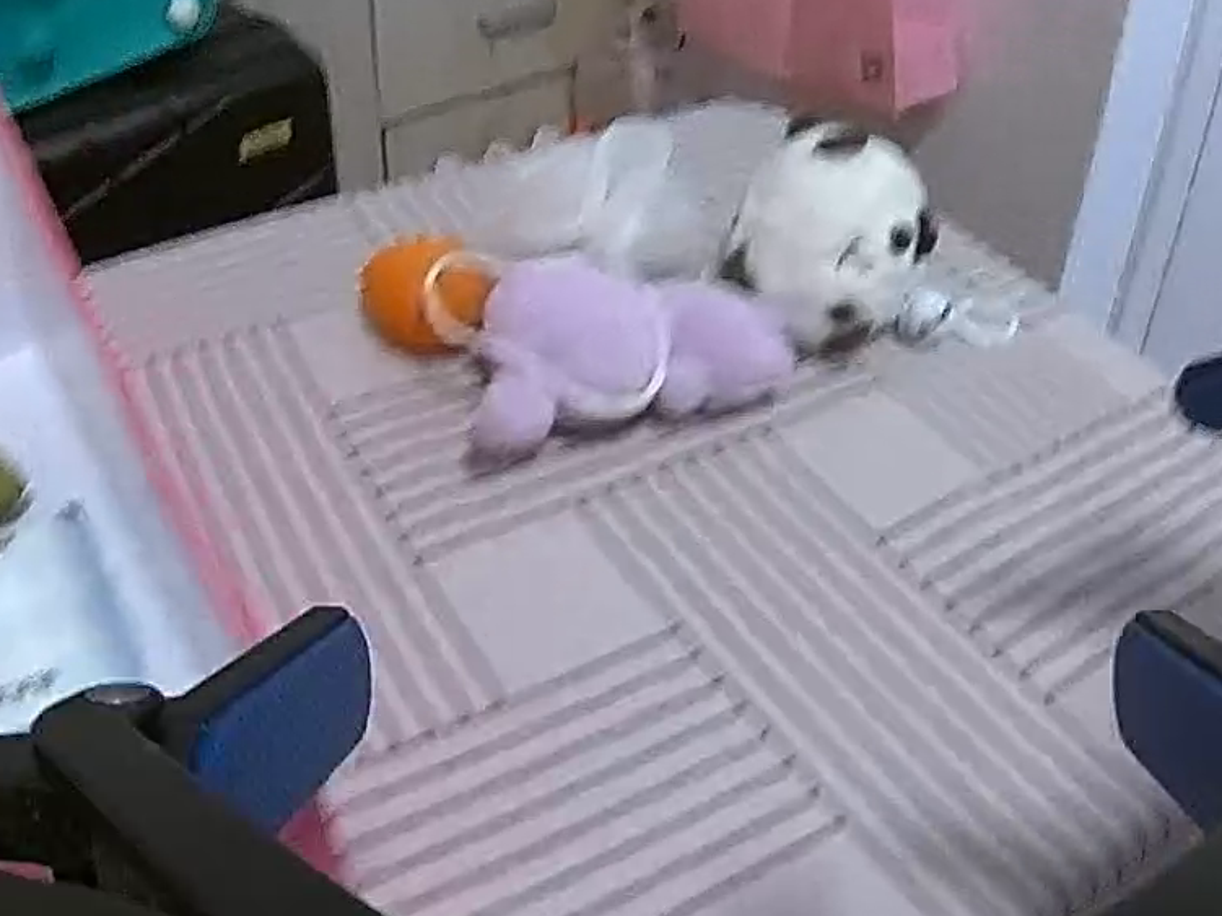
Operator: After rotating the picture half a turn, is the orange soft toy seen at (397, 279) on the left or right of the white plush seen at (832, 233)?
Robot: right
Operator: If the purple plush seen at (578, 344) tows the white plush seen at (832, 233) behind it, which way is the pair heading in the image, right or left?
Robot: left
